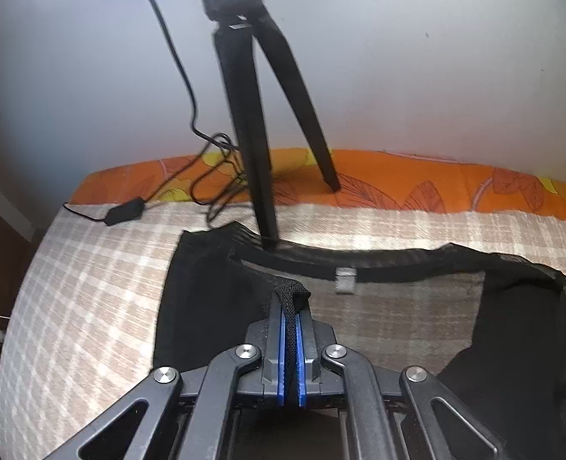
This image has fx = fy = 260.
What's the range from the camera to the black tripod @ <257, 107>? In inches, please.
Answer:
About 4.4 inches
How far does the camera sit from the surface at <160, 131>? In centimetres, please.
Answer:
About 26.6 centimetres
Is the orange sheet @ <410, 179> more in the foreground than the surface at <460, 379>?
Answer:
Nope
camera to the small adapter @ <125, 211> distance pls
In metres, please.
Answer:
About 0.274 metres
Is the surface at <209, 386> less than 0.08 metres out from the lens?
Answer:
Yep
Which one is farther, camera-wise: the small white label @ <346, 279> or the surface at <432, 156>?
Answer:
The surface at <432, 156>
